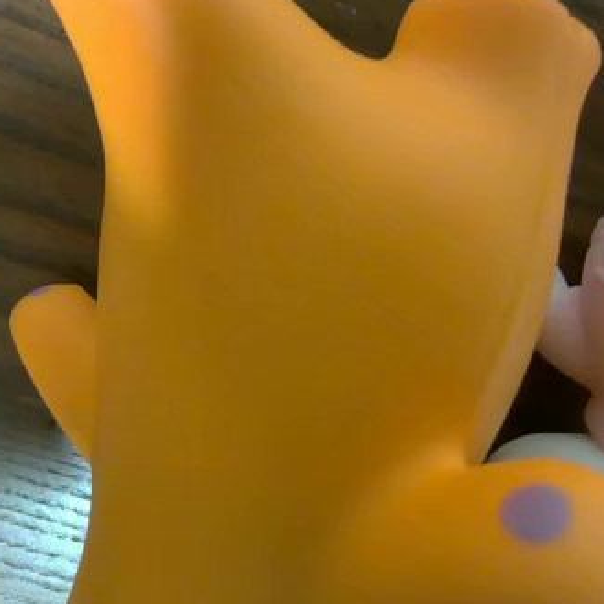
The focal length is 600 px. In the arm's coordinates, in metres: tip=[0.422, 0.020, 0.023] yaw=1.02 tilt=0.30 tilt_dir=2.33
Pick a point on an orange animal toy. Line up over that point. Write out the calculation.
Orange animal toy: at (278, 382)
Going straight down, the gripper lands at: (237, 530)
Gap right in the image: about 0.003 m
Gap up in the image: about 0.029 m
Image right, in the arm's axes = (cos(yaw), sin(yaw)) = (cos(1.02), sin(1.02)) = (0.523, 0.852)
Image up, in the arm's axes = (-sin(yaw), cos(yaw)) = (-0.852, 0.523)
Move = gap right * image right + gap up * image up = 0.003 * (0.523, 0.852) + 0.029 * (-0.852, 0.523) = (-0.023, 0.018) m
New position = tip + move = (0.422, 0.020) + (-0.023, 0.018) = (0.399, 0.038) m
Length of the move = sqrt((-0.023)^2 + 0.018^2) = 0.029 m
Lined up to begin with (within 0.02 m)? 0.029 >= 0.02, so no
